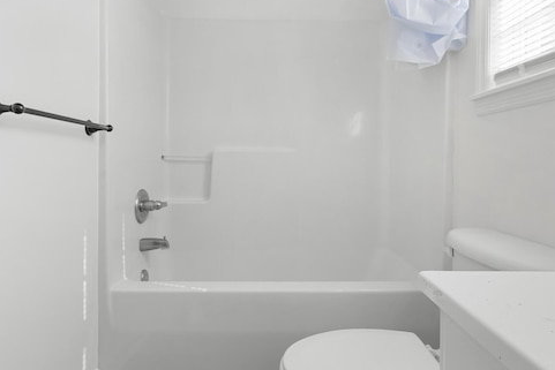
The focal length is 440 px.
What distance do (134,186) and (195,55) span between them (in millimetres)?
800

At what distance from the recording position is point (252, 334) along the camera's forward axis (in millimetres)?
1430

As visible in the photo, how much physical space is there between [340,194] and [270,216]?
14.5 inches

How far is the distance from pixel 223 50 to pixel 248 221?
2.85ft

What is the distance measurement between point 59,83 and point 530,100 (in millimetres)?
1263

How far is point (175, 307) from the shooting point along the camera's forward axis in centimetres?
143

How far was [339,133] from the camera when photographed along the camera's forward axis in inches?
87.1

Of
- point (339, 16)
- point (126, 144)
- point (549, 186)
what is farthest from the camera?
point (339, 16)

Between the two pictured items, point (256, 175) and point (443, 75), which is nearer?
point (443, 75)

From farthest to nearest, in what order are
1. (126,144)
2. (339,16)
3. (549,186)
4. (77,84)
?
(339,16) → (126,144) → (77,84) → (549,186)

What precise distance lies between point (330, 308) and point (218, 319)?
14.0 inches

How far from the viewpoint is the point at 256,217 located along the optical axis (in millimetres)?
2207

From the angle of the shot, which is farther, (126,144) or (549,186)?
(126,144)

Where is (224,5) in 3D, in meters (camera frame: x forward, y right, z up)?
(2.19, -0.27, 0.91)

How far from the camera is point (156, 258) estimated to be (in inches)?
78.4

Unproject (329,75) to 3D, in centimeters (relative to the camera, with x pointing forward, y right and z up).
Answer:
(220, 26, 55)

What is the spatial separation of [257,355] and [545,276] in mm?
1109

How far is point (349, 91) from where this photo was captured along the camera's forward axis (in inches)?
86.8

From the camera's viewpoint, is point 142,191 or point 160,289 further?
point 142,191

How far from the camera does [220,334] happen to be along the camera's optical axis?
4.71ft

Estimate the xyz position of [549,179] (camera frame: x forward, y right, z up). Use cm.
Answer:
(108, 68, 1)

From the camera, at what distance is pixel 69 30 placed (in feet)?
4.13

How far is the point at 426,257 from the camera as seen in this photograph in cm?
179
